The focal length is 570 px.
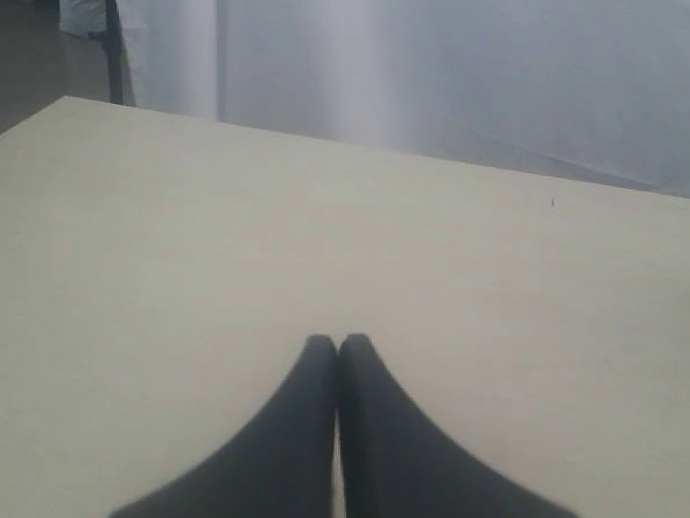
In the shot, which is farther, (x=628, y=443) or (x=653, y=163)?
(x=653, y=163)

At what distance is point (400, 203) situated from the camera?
595mm

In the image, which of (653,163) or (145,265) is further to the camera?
(653,163)

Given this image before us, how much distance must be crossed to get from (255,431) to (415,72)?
899mm

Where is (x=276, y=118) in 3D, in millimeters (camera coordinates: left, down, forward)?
(111, -229, 925)

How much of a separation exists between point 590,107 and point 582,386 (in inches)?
27.43

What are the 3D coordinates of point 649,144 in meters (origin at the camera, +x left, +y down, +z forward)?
(-0.522, -0.197, 0.987)

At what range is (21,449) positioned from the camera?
29.7cm

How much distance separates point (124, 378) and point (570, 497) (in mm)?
263

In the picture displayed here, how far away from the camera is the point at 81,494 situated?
11.13 inches

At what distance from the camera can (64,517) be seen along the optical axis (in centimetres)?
27.2

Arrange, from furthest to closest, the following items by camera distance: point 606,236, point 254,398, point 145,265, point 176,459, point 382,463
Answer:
point 606,236 > point 145,265 > point 254,398 > point 176,459 > point 382,463

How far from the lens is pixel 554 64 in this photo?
917 millimetres

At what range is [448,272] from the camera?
499mm

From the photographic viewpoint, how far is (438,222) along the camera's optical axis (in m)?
0.575

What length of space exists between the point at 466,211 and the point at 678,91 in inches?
22.57

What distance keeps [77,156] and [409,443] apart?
1.883ft

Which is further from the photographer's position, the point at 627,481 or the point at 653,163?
the point at 653,163

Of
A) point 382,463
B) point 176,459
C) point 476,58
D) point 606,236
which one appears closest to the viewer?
point 382,463

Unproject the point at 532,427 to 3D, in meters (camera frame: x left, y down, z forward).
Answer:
(-0.116, 0.104, 0.365)

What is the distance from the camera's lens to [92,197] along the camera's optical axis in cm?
50.6

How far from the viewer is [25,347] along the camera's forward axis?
353 mm

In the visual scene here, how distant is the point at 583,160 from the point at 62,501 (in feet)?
3.176
